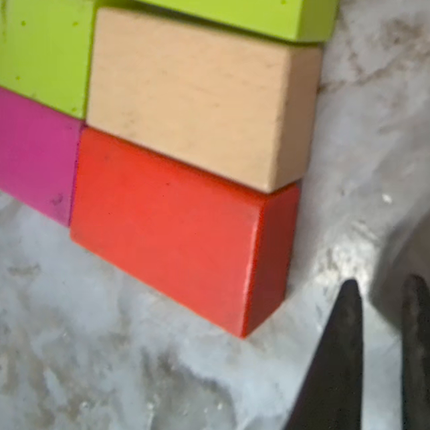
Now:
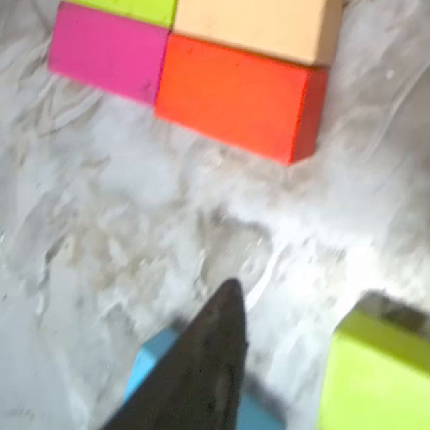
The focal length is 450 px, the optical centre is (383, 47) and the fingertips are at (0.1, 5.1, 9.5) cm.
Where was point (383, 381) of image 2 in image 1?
out of view
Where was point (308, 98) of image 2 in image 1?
[265, 239]
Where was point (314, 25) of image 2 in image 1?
[269, 136]
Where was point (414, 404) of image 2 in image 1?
out of view
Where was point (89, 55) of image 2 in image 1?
out of view
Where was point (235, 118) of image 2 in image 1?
[168, 260]
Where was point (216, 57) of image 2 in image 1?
[141, 170]
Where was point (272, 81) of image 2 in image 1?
[215, 212]
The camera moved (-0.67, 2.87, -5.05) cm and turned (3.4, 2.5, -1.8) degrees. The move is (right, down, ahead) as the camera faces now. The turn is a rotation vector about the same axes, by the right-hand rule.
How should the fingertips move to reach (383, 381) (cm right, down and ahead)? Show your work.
Same point in image 1: out of view, so can't triangulate
Depth by eye ≈ 12.8 cm
Right of the camera ≈ 0.0 cm
Down from the camera ≈ 8.9 cm
From the fingertips = (right, down, depth) − fingertips = (0.0, 8.9, 12.8) − (0.1, 5.1, 9.5) = (-0.1, 3.8, 3.3) cm
Between the fingers? no
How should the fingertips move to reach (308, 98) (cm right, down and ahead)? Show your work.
Same point in image 1: (265, 239)
Lens distortion: small
Without the rotation = (265, 239) rotated by (-3.4, -2.5, 1.8) degrees = (233, 270)
Disparity in y = 270 − 98 = 172 px
Pixels from centre = 270 − 47 = 223 px
Depth = (focal length × move down − pixels from centre × move ahead) / disparity = (450 × 2.87 − 223 × (-5.05)) / 172 = (1291.5 − (-1126.15)) / 172 = 2417.65 / 172 = 14.1 cm
Right of the camera = (x − centre x) × depth / focal length = (308 − 383) × 14.1 / 450 = -2.4 cm
Down from the camera = (y − centre y) × depth / focal length = (98 − 47) × 14.1 / 450 = 1.6 cm
From the fingertips = (right, down, depth) − fingertips = (-2.4, 1.6, 14.1) − (0.1, 5.1, 9.5) = (-2.5, -3.5, 4.6) cm
Between the fingers? no
